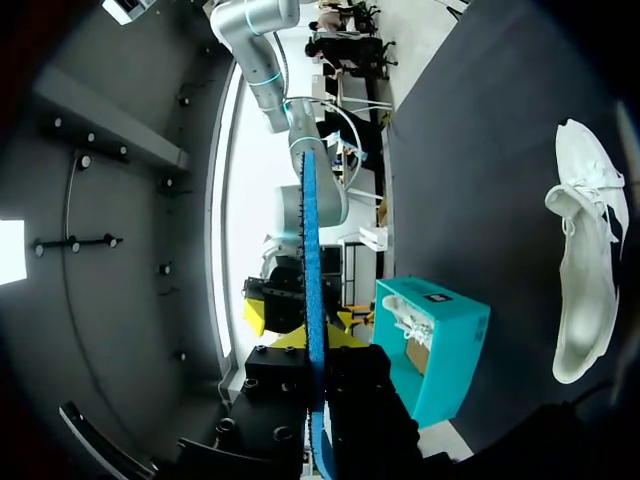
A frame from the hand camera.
I want to know how far the spot at pixel (456, 312) is from the camera. Round it.
Answer:
~0.3 m
Along the viewing direction, how far away is the spot at pixel (213, 85)? Round it.
Answer:
~2.7 m
Range to the spot at pixel (243, 237)? Round it.
Answer:
~3.1 m
Is the spot at pixel (478, 195) more distant from the camera than 0.24 m?
Answer:
yes
What depth would a depth sensor at the camera report for the spot at pixel (206, 382)? Round it.
Answer:
~2.8 m
